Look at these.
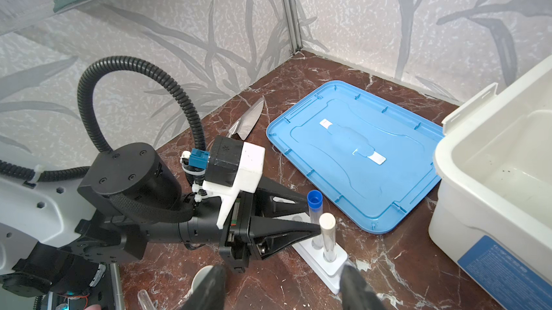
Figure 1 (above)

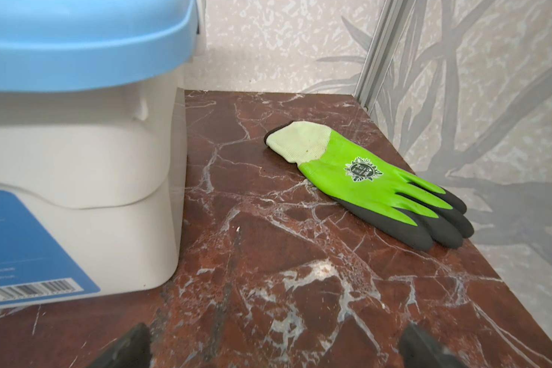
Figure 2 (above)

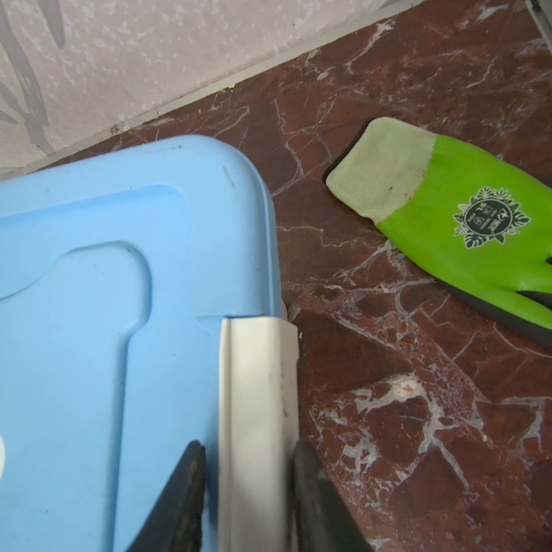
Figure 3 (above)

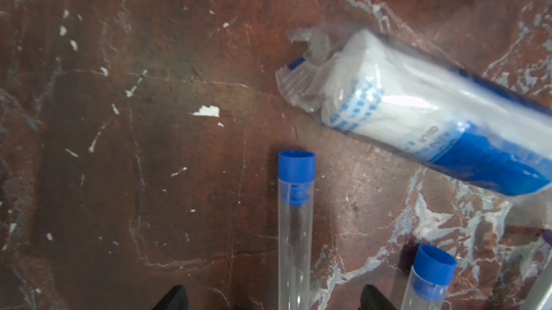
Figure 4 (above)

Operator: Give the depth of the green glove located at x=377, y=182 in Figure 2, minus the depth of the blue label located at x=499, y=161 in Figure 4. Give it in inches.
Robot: 8.3 inches
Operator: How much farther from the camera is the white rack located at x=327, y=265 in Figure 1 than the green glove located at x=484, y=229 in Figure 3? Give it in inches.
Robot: 2.4 inches
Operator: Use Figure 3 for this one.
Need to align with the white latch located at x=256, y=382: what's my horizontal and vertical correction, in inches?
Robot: right 0.2 inches, up 0.7 inches
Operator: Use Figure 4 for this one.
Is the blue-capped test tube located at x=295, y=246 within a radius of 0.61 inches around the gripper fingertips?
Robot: no
